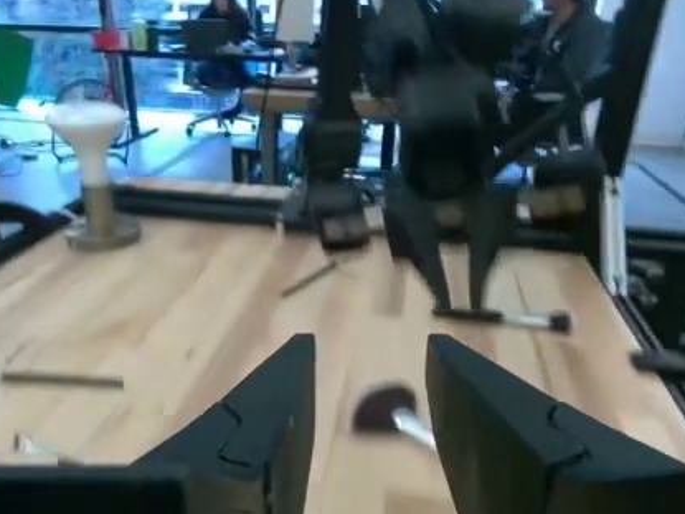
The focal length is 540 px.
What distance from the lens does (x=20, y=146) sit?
4.139 metres

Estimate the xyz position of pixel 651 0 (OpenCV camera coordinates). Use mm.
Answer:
(336, -279, 595)

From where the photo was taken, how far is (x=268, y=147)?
212.7 cm

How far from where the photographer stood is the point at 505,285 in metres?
0.639

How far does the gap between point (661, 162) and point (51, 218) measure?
187.13 inches

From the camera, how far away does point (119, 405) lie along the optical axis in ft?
1.377

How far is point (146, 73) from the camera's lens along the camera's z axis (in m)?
4.335

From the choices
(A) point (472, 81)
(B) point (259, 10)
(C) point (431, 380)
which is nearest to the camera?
(C) point (431, 380)

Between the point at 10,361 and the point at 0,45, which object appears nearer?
the point at 10,361

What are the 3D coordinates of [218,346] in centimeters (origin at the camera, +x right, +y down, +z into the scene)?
(-11.7, 8.4, 50.1)

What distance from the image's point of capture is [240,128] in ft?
14.341

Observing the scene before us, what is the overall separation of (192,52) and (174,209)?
360.5 cm

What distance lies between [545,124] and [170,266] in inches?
18.53

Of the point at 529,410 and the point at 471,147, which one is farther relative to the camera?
the point at 471,147

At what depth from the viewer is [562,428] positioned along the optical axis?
2.64 inches

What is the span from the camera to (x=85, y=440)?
0.382 metres

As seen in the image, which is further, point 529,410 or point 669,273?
point 669,273

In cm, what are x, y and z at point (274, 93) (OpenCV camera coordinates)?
(-24.8, -59.5, 195.6)

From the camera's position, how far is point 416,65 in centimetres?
33.7

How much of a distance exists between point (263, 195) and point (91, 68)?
14.117 ft

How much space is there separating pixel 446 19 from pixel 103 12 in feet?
15.580

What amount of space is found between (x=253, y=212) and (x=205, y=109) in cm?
390.2

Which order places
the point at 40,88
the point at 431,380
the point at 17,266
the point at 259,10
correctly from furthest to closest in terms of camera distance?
the point at 40,88 > the point at 259,10 > the point at 17,266 > the point at 431,380
